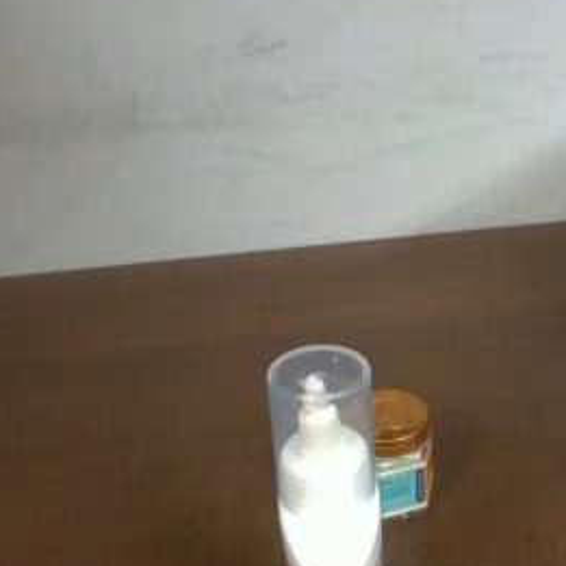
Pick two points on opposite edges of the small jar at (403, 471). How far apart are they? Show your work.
Actual size ≈ 5.9 cm
Endpoints: (399, 392), (406, 515)
Size in pixels = √((406 - 399)² + (515 - 392)²) = 123 px
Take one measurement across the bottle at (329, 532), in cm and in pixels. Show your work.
Actual size ≈ 2.8 cm
Endpoints: (282, 536), (380, 528)
Size in pixels = √((380 - 282)² + (536 - 528)²) = 98 px
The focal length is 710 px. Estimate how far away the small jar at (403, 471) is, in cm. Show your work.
Depth = focal length · actual size / size in pixels = 710 · 5.9 / 123 = 34.1 cm
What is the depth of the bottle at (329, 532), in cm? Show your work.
Depth = focal length · actual size / size in pixels = 710 · 2.8 / 98 = 20.3 cm
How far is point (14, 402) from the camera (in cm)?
45.7
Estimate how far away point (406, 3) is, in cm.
54.1
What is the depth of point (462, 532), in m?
0.326
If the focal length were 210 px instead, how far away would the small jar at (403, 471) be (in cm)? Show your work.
Depth = focal length · actual size / size in pixels = 210 · 5.9 / 123 = 10.1 cm
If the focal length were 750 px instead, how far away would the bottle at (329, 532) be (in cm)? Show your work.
Depth = focal length · actual size / size in pixels = 750 · 2.8 / 98 = 21.4 cm
